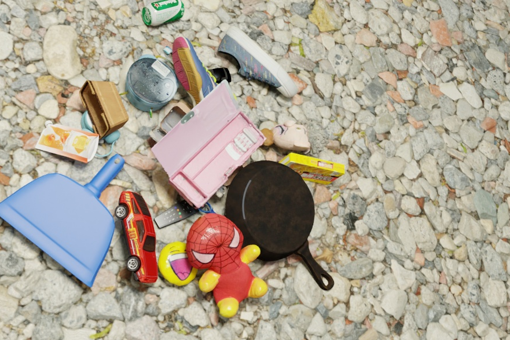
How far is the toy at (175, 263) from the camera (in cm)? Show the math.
Edge pixels: (168, 243), (186, 284)
Actual size across the line of sight: about 9.4 cm
Size in pixels = sqrt((186 - 168)^2 + (284 - 243)^2) = 45 px
Focal length: about 530 px
Distance from the camera = focal length * actual size / size in pixels = 530 * 9.4 / 45 = 110.7 cm
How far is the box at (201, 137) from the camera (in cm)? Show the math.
Edge pixels: (171, 184), (244, 114)
Actual size across the line of sight: about 21.7 cm
Size in pixels = sqrt((244 - 171)^2 + (184 - 114)^2) = 101 px
Distance from the camera = focal length * actual size / size in pixels = 530 * 21.7 / 101 = 113.9 cm
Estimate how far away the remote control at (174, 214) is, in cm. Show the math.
Edge pixels: (157, 227), (195, 207)
Actual size across the line of sight: about 9.5 cm
Size in pixels = sqrt((195 - 157)^2 + (227 - 207)^2) = 43 px
Distance from the camera = focal length * actual size / size in pixels = 530 * 9.5 / 43 = 117.1 cm
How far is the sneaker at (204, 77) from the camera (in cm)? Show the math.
Edge pixels: (176, 37), (212, 90)
Actual size across the line of sight: about 14.6 cm
Size in pixels = sqrt((212 - 176)^2 + (90 - 37)^2) = 64 px
Distance from the camera = focal length * actual size / size in pixels = 530 * 14.6 / 64 = 120.9 cm
